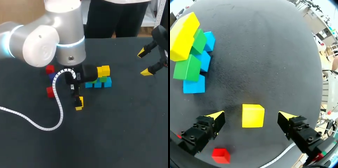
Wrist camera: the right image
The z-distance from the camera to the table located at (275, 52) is 14.3 centimetres.
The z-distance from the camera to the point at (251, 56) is 13.2 centimetres.
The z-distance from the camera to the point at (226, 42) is 12.5 centimetres.
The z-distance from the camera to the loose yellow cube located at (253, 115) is 8.5 centimetres.
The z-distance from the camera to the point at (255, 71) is 13.1 centimetres.
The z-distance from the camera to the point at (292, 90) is 14.4 centimetres.
